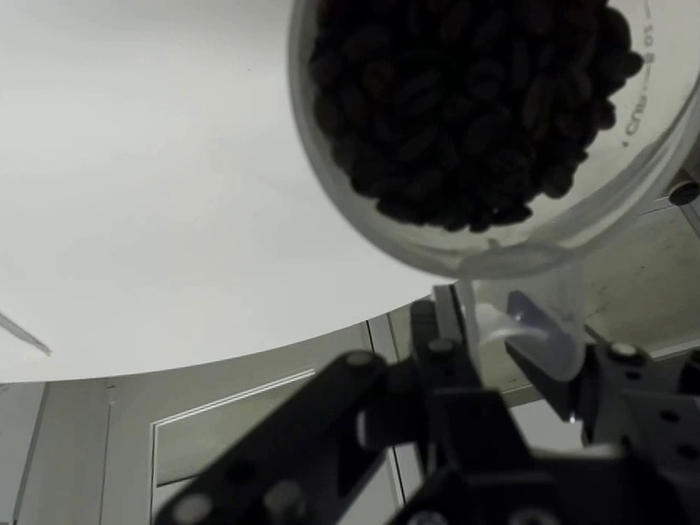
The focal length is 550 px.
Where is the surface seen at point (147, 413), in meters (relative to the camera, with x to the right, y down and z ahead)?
(-0.853, 0.639, 2.377)

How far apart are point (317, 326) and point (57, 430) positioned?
2.030m

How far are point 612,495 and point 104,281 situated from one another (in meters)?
0.399

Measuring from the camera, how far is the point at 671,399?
9.9 centimetres

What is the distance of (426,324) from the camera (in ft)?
0.478

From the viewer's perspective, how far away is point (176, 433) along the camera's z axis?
2325 millimetres

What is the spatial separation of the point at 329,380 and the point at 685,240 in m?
2.555

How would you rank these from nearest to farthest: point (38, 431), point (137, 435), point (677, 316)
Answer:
1. point (38, 431)
2. point (137, 435)
3. point (677, 316)

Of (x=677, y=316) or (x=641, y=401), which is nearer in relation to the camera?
(x=641, y=401)

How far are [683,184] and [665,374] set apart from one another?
2.085m

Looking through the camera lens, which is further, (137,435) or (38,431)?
(137,435)

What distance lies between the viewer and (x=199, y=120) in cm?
30.8

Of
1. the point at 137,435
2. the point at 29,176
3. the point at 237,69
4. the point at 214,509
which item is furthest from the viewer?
the point at 137,435

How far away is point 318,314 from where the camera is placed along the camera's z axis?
515mm

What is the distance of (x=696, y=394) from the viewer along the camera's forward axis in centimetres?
11.4

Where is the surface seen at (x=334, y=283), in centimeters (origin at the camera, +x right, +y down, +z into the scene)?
(-1.3, 1.8, 47.2)

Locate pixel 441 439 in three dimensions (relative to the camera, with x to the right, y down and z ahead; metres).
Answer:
(0.016, 0.031, 0.095)

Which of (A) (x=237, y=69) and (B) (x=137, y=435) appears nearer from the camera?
(A) (x=237, y=69)

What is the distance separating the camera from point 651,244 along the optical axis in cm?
221.7

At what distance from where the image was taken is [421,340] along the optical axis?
13.4cm

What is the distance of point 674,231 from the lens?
2170 millimetres

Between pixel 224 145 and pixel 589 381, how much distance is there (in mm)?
257

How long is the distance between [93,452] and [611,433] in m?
2.593
